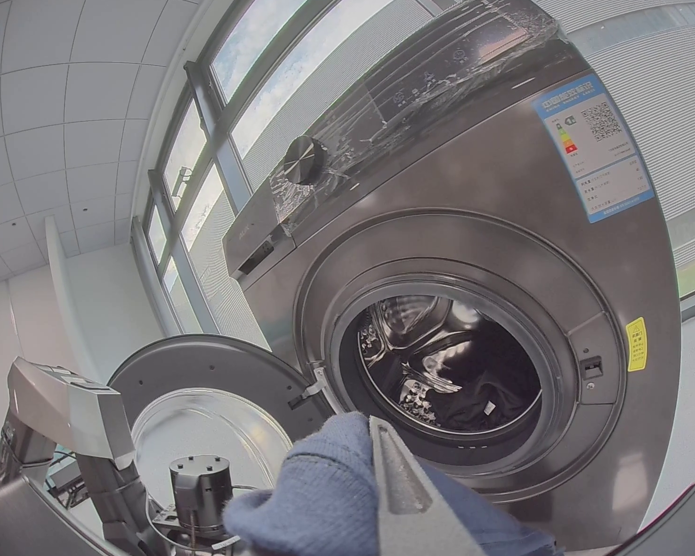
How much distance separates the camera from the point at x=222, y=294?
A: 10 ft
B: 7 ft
B: 7 ft

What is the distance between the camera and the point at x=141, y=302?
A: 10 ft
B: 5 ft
A: 10 ft

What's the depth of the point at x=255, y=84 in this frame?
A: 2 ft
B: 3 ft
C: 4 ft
C: 4 ft

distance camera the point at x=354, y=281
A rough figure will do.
1 ft

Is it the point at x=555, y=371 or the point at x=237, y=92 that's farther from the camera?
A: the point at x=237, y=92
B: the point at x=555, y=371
A: the point at x=237, y=92

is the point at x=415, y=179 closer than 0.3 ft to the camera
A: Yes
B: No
B: No

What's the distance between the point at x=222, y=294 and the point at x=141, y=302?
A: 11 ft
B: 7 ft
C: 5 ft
B: 7 ft

